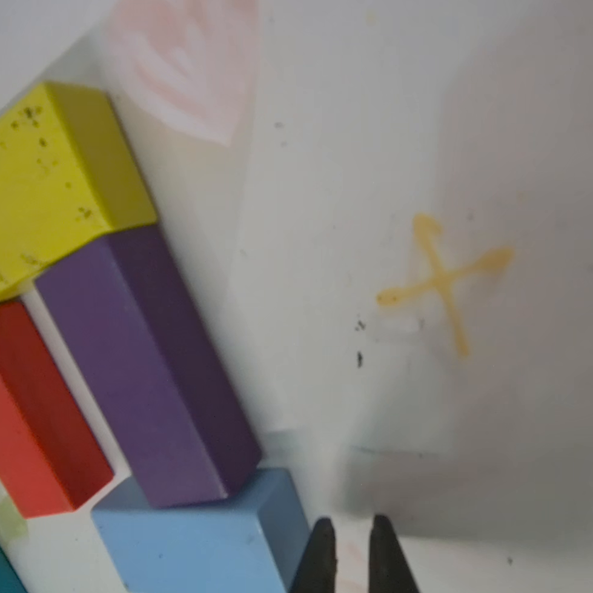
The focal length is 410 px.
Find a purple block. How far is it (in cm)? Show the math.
Pixel: (116, 296)
Edges: (90, 242), (219, 499)
Span in pixels = √((219 − 90)² + (499 − 242)²) = 288 px
Physical span ≈ 6.1 cm
Distance = focal length × physical span ÷ span in pixels = 410 × 6.1 ÷ 288 = 8.7 cm
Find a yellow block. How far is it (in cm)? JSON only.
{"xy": [40, 188], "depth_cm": 8.7}
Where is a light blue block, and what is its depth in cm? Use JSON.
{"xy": [217, 551], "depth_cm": 10.3}
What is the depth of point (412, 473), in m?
0.09
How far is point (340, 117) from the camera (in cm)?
7.6
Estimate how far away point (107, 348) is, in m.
0.09
